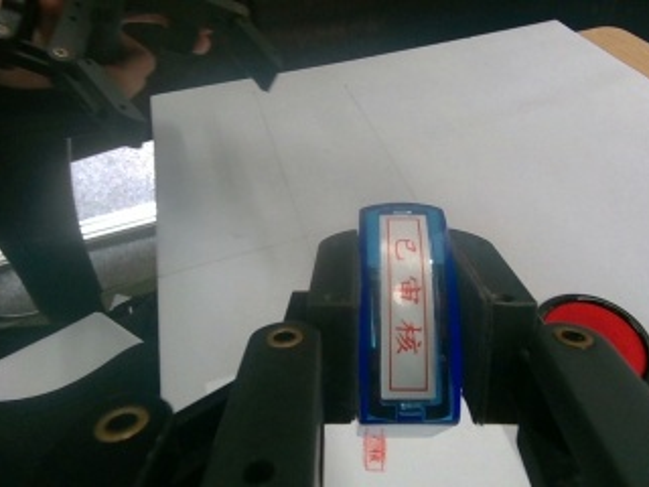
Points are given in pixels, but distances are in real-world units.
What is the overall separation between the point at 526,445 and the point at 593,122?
40.8 centimetres

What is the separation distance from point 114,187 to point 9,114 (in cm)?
123.6

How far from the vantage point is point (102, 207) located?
1430 mm

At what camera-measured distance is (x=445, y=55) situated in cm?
48.7

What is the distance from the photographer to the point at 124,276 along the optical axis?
4.141ft

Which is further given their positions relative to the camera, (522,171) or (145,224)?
(145,224)

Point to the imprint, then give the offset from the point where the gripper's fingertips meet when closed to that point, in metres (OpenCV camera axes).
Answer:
[374, 449], offset (0.007, 0.098, 0.113)

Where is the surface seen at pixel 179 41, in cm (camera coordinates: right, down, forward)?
(-8.9, -12.6, 28.1)

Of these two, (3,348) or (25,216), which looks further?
(25,216)

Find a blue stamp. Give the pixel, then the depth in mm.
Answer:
[404, 313], 80 mm

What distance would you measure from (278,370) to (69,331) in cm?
34.5

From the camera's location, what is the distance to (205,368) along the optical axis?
0.880ft

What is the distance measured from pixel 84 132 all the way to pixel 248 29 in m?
0.18

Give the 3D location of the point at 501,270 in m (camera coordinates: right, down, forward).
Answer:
(0.034, 0.005, 0.082)

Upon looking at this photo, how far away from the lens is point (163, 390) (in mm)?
262

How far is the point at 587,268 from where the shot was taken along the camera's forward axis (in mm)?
283

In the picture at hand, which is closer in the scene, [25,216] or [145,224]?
[25,216]

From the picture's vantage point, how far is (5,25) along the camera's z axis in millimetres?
253

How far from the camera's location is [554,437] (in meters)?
0.06
